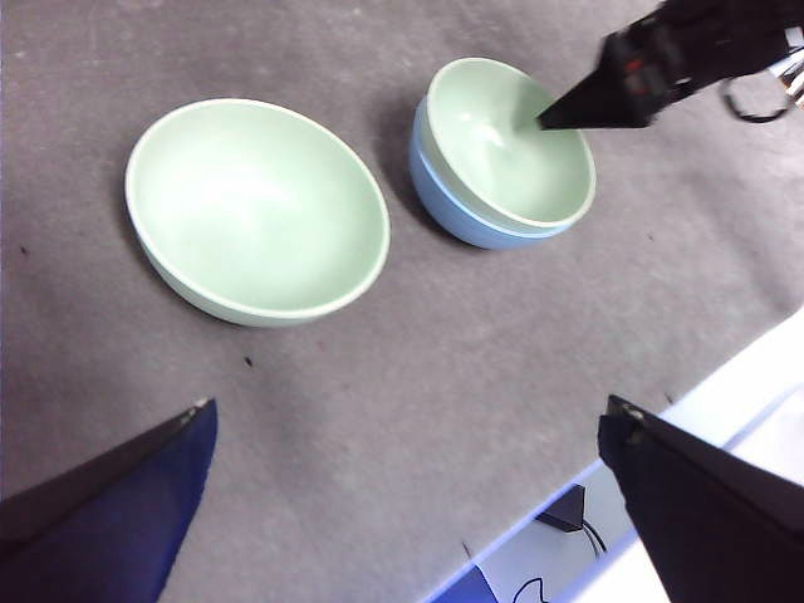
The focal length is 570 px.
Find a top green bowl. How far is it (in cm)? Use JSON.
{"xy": [525, 176], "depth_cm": 47.0}
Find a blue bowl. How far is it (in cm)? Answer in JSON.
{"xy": [456, 219], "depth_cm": 39.6}
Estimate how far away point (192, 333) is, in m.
0.31
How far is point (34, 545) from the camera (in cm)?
7.5
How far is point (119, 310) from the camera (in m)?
0.30
